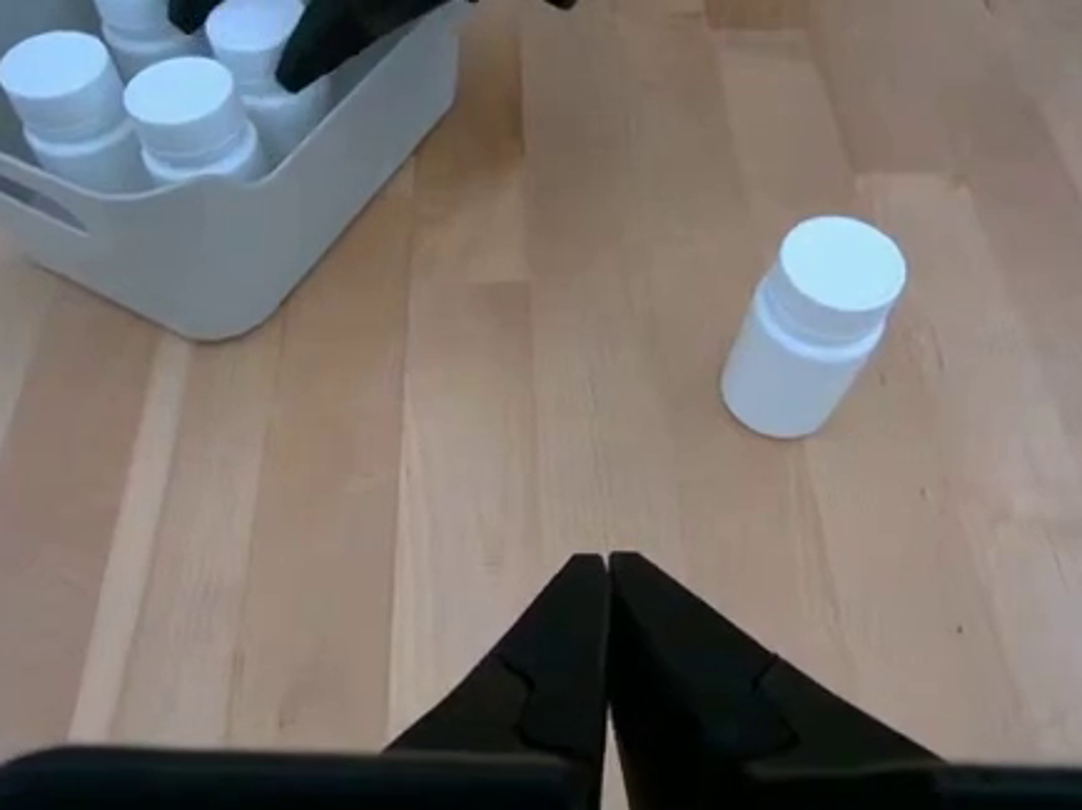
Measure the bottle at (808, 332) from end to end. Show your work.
Real span ≈ 7.5 cm
Endpoints: (759, 432), (864, 223)
Span in the image = √((864 - 759)² + (432 - 223)²) = 234 px
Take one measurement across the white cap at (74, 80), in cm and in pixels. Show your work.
Real span ≈ 3.5 cm
Endpoints: (14, 108), (111, 64)
Span in the image = √((111 - 14)² + (108 - 64)²) = 107 px
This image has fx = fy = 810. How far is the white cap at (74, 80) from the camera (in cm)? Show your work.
Distance from the camera = focal length · real span / span in the image = 810 · 3.5 / 107 = 26.5 cm
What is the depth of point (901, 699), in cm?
23.8
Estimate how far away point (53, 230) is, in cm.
27.2
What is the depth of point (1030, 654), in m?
0.244
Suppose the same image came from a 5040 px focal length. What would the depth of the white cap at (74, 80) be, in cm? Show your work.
Distance from the camera = focal length · real span / span in the image = 5040 · 3.5 / 107 = 164.9 cm
